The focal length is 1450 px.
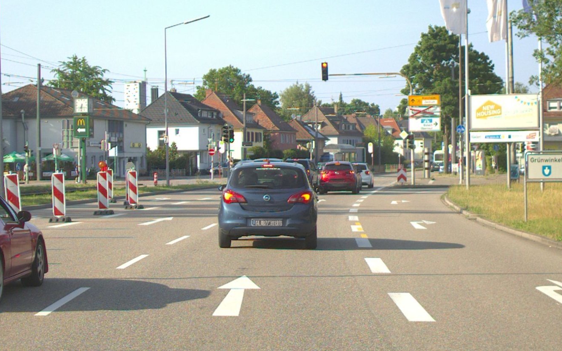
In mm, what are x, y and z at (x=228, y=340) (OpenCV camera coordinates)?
(-440, 1381, 12200)

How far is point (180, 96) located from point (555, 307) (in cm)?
6108

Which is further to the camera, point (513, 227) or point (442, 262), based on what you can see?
point (513, 227)

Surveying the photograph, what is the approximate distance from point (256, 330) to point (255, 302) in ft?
7.99

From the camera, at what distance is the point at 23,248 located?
598 inches

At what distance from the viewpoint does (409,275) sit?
62.9 feet

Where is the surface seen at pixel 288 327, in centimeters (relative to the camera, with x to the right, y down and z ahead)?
(7, 137, 1319)

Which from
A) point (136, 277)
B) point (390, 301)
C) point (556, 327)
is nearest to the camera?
point (556, 327)

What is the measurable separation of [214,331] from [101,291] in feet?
12.8

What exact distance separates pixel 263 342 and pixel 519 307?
167 inches

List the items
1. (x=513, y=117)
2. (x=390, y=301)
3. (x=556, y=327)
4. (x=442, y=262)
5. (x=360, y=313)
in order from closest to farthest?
(x=556, y=327), (x=360, y=313), (x=390, y=301), (x=442, y=262), (x=513, y=117)

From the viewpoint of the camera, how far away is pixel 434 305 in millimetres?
15339

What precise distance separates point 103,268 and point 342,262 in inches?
149

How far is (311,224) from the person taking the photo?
2381 cm

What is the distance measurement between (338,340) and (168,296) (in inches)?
156

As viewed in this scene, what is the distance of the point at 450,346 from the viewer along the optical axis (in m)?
12.0

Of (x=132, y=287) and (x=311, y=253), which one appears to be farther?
(x=311, y=253)

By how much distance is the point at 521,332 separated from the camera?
42.7 ft

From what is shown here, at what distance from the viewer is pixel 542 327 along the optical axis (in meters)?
13.4

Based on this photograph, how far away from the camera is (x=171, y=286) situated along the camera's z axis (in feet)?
57.0

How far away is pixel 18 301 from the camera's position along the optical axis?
1526 centimetres

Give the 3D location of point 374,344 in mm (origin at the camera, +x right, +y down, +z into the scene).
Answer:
(773, 1386, 12035)

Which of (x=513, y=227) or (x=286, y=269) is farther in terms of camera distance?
(x=513, y=227)
